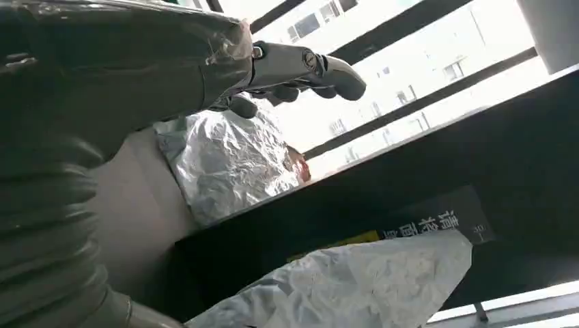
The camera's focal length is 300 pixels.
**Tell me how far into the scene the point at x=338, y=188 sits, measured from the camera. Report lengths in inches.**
10.5 in.

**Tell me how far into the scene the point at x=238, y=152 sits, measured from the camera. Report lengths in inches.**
18.0 in.

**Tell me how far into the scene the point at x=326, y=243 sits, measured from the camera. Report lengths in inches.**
10.9 in.

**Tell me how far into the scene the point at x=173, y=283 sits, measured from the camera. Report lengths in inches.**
12.0 in.

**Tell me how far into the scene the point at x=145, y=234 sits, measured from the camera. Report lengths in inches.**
11.9 in.

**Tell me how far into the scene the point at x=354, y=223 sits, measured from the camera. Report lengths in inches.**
10.5 in.

